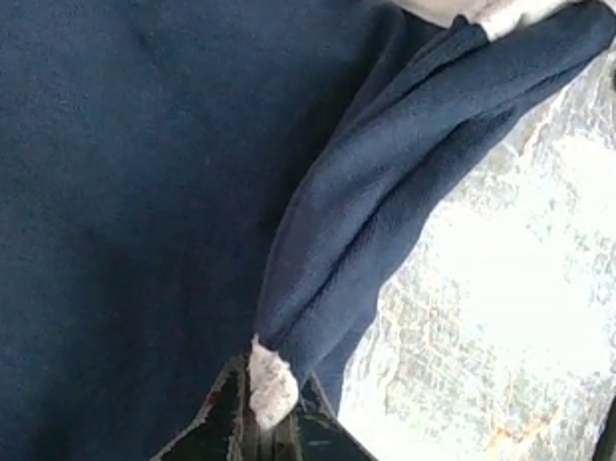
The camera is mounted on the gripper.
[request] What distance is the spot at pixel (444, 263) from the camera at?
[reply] 19.7 centimeters
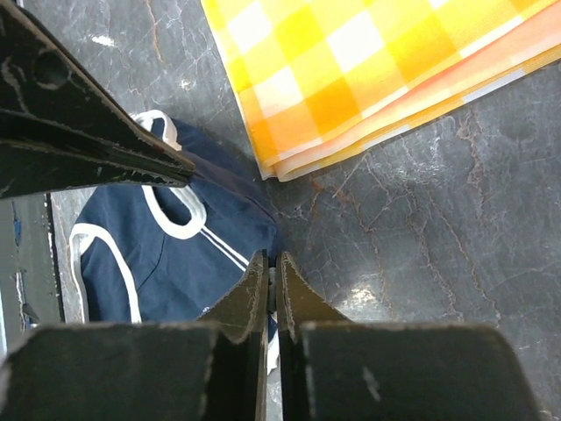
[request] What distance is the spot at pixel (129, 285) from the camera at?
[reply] 28.3 centimeters
